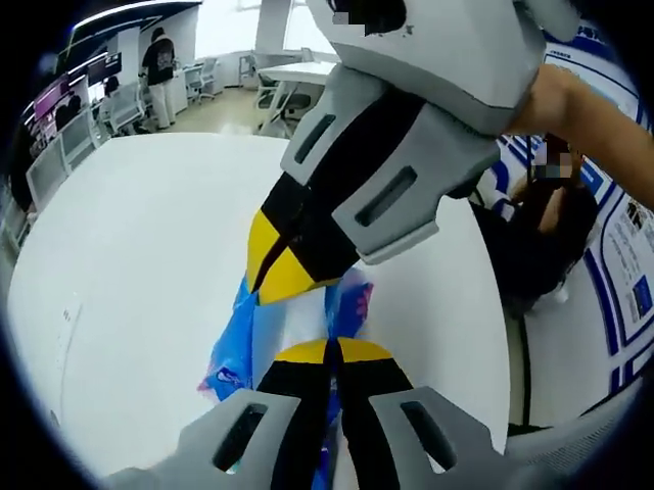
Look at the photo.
Prompt: Which has more distance from the camera: the point at (411, 305) or the point at (422, 201)? Answer in a sentence.
Response: Of the point at (422, 201) and the point at (411, 305), the one with the larger depth is the point at (411, 305).

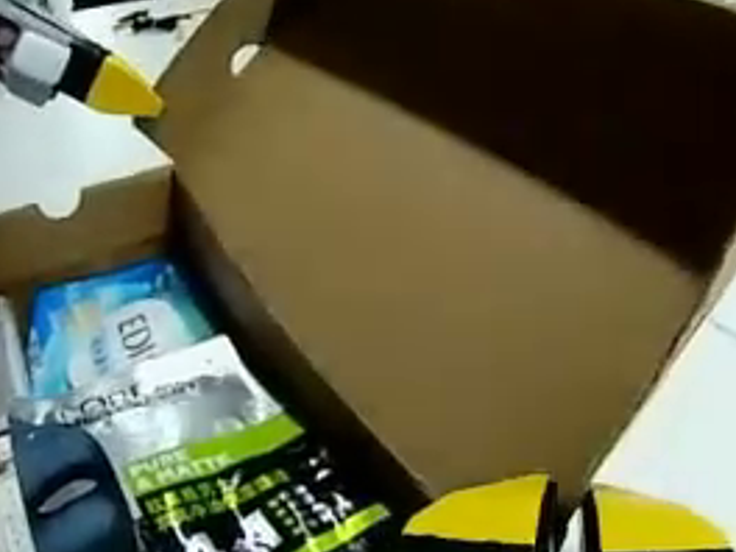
Prompt: Which has more distance from the camera: the point at (330, 207) or the point at (207, 171)? Answer in a sentence.
Response: Of the point at (207, 171) and the point at (330, 207), the one with the larger depth is the point at (207, 171).

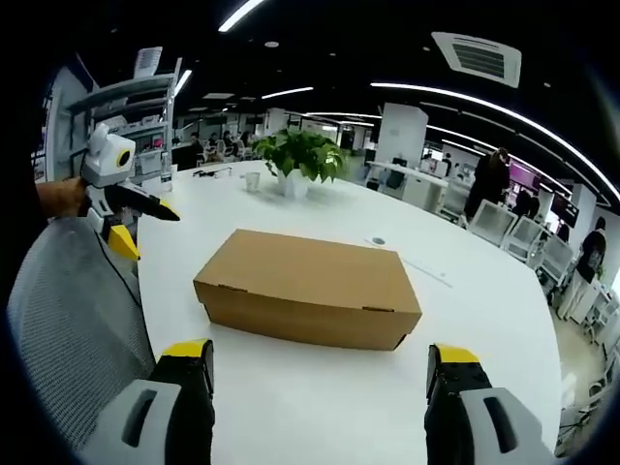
Prompt: Which has more distance from the camera: the point at (269, 322) or the point at (295, 181)? Answer in a sentence.
Response: Of the point at (295, 181) and the point at (269, 322), the one with the larger depth is the point at (295, 181).

